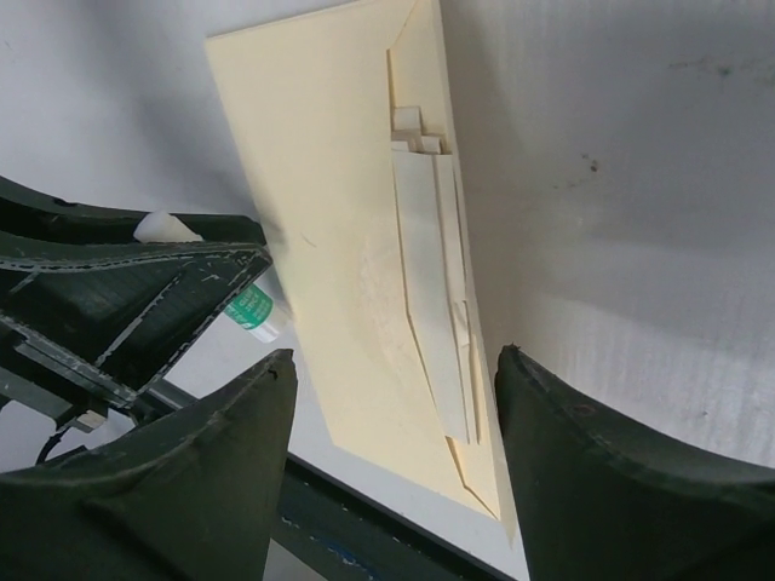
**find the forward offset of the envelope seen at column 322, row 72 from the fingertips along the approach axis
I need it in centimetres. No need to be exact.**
About 9 cm

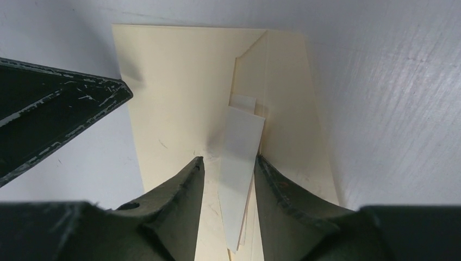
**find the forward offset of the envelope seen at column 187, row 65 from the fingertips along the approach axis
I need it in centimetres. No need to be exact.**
About 4 cm

